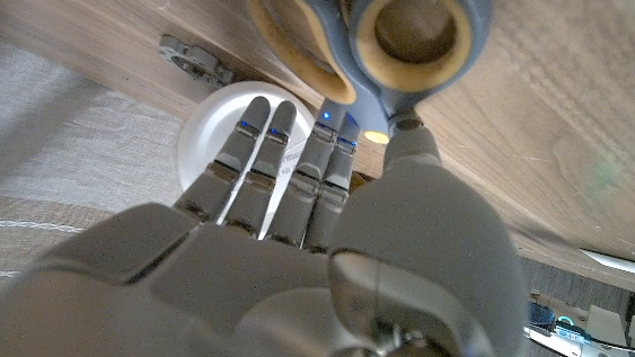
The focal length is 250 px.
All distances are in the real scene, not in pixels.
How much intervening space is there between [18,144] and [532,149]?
853mm

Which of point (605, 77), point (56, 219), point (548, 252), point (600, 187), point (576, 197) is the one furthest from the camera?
point (56, 219)

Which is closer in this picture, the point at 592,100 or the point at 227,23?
the point at 592,100

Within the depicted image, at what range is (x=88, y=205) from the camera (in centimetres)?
58.4

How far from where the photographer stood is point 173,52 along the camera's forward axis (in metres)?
0.176

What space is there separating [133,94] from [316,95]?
1.741 ft

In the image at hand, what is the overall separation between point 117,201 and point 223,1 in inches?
26.66

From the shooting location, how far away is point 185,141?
0.158 metres

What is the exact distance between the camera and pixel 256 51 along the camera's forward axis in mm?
146

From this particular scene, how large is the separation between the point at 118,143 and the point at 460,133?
72.3 cm

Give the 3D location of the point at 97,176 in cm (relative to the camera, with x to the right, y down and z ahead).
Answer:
(-51.7, -0.5, 58.5)

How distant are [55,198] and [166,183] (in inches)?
8.45

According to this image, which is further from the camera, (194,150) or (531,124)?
(194,150)

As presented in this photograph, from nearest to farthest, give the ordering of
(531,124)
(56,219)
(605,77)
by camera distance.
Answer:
(605,77) < (531,124) < (56,219)

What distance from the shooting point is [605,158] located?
0.120 metres

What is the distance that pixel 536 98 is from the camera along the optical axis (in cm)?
9.9

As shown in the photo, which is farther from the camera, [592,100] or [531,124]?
[531,124]

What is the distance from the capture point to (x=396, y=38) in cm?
9.0

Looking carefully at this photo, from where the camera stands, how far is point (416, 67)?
0.092 metres

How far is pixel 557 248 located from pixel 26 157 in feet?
3.345

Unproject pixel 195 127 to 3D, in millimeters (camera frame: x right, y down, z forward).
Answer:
(-76, -29, 156)

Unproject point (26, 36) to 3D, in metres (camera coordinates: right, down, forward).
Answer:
(-0.422, -0.190, 0.361)

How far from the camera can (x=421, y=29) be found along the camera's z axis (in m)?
0.085
